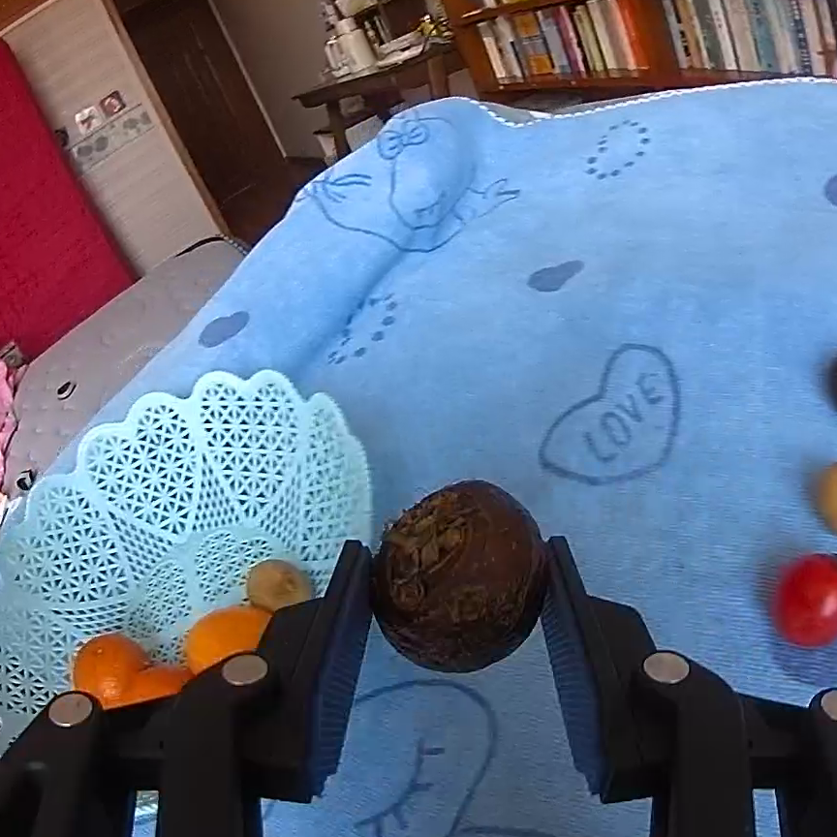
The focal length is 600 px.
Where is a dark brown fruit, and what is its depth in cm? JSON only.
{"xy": [462, 562], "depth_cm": 10.6}
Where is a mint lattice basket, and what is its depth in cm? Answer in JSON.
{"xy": [209, 483], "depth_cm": 29.9}
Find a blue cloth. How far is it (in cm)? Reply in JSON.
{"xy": [603, 313], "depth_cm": 30.4}
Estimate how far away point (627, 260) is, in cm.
33.3
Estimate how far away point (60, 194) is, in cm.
258.6
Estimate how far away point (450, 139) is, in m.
0.45
